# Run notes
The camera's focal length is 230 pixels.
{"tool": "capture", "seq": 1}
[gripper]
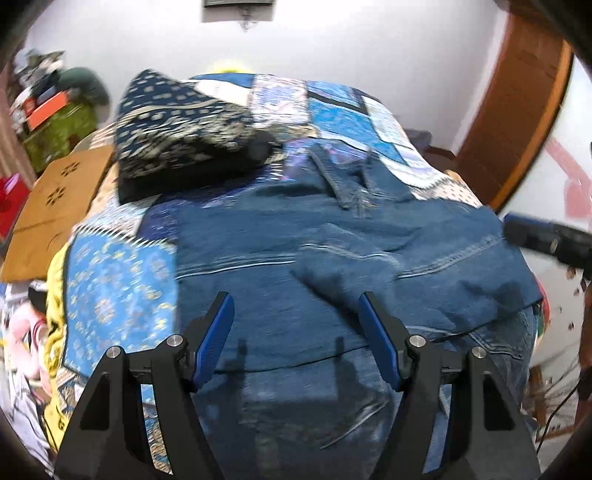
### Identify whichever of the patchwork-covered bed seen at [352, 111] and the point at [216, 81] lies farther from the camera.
the patchwork-covered bed seen at [352, 111]

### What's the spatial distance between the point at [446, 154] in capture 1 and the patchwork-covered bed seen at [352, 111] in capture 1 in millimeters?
1864 millimetres

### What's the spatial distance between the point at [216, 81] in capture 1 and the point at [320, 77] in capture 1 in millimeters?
975 millimetres

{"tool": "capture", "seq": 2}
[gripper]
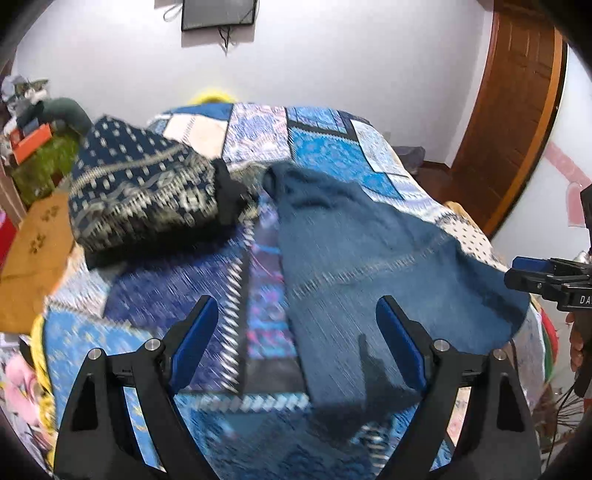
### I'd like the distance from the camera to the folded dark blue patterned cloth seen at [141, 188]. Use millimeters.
221 millimetres

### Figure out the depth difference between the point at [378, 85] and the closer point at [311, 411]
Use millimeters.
1083 millimetres

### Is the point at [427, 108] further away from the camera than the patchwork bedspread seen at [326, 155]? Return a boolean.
true

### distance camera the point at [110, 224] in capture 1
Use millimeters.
236 millimetres

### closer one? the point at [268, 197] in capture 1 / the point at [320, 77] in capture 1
the point at [268, 197] in capture 1

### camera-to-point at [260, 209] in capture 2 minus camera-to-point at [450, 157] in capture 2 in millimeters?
-1405 millimetres

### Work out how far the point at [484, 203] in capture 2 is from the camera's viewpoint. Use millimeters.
1431 millimetres

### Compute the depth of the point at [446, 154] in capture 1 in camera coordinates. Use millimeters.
1837 millimetres

